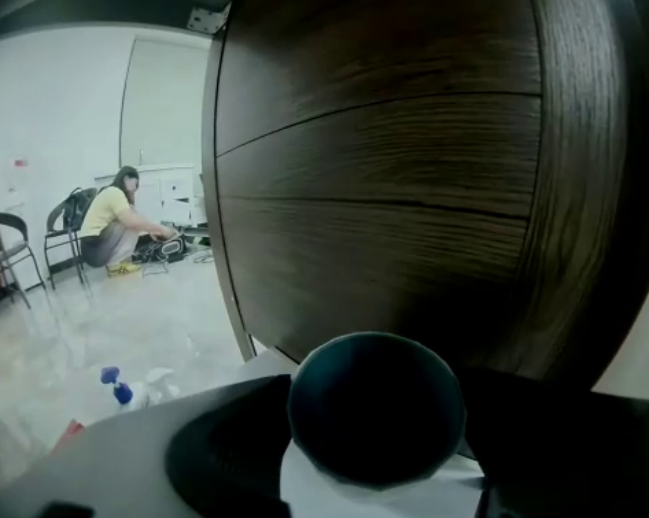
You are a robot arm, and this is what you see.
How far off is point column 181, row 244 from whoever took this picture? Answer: About 64.7 inches.
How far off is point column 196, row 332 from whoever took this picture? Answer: About 29.0 inches.
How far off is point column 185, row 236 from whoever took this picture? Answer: About 66.1 inches.
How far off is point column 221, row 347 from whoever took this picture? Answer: About 25.9 inches.
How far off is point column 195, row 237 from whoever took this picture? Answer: About 68.7 inches.
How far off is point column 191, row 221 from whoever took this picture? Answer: About 86.8 inches.
